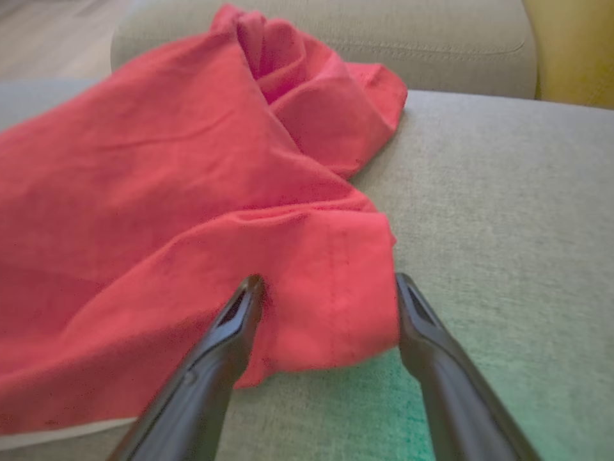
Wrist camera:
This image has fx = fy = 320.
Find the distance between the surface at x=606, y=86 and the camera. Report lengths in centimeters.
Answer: It's about 26.5 cm away.
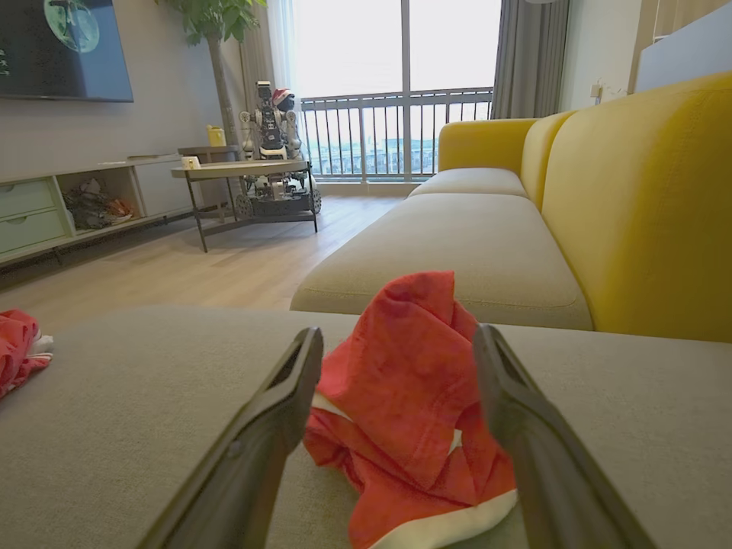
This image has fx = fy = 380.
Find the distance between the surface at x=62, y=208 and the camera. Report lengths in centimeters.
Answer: It's about 189.6 cm away.
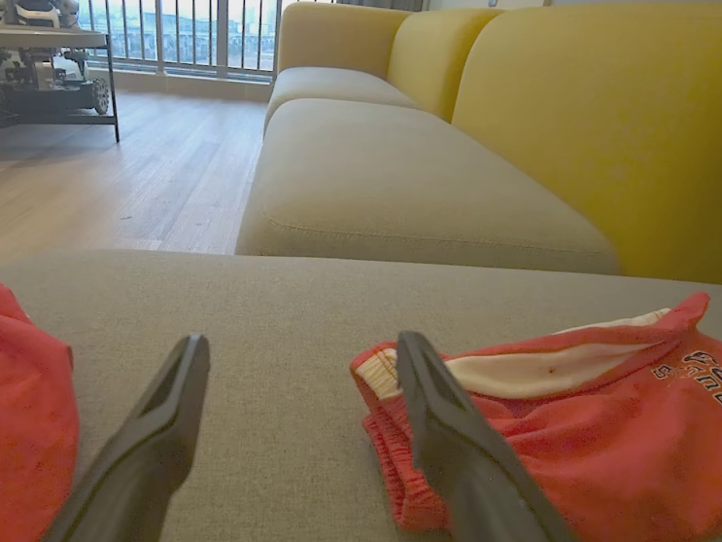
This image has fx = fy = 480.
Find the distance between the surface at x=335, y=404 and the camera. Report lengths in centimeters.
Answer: It's about 28.6 cm away.
